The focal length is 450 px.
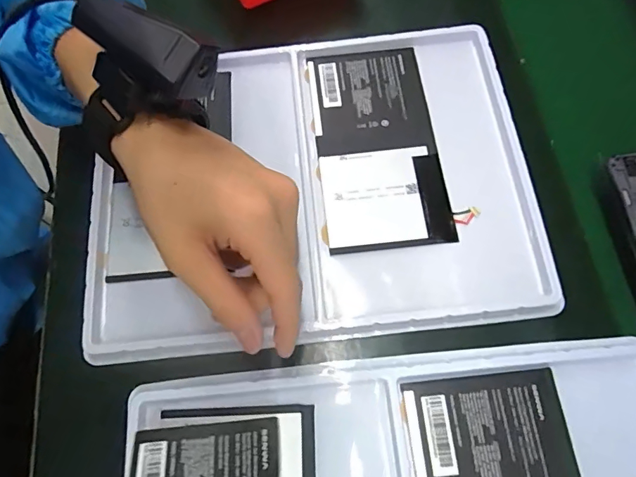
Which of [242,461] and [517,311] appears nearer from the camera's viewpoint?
[242,461]

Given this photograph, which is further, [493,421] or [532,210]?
[532,210]

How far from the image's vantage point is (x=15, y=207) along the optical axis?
0.965ft

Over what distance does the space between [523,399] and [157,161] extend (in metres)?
0.250

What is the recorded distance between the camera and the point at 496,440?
0.868ft

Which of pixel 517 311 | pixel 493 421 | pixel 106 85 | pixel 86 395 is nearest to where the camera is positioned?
pixel 106 85

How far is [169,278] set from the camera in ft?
1.061

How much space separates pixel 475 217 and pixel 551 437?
0.148 meters

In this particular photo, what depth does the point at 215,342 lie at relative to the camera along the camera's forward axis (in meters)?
0.298

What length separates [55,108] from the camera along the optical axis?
30.6 cm

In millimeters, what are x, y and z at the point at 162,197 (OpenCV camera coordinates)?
(-80, -21, 231)

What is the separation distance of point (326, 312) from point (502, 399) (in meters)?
0.120

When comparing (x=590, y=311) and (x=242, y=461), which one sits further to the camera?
(x=590, y=311)

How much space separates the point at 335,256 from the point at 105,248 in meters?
0.170

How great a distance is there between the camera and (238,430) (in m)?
0.253

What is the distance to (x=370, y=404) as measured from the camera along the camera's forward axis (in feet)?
0.899

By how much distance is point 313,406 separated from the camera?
277 millimetres

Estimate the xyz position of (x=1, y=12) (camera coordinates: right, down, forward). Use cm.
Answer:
(-19.3, -13.8, 27.5)

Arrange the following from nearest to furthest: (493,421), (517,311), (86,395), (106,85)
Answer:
(106,85) → (493,421) → (517,311) → (86,395)

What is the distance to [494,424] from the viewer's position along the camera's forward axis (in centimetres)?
26.7

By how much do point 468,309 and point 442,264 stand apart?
3.6 cm

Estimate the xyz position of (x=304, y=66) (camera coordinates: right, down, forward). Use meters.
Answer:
(-0.011, -0.144, 0.378)

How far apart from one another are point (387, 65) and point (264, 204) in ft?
0.711
